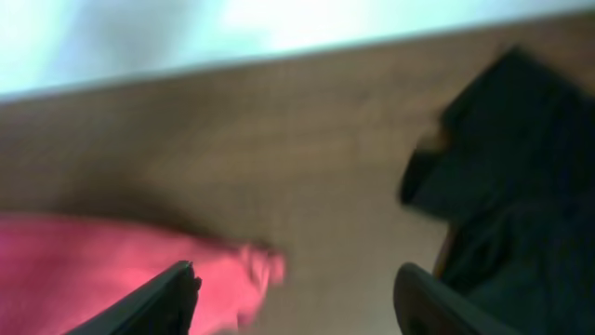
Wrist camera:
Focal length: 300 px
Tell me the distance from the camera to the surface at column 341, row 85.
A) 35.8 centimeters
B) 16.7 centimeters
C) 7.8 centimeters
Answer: A
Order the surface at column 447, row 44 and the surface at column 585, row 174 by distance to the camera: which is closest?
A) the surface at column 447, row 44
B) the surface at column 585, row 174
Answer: B
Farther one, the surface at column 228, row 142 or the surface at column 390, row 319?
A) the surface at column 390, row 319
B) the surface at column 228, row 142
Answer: B
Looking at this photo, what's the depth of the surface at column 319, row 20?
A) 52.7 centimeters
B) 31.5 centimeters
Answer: B
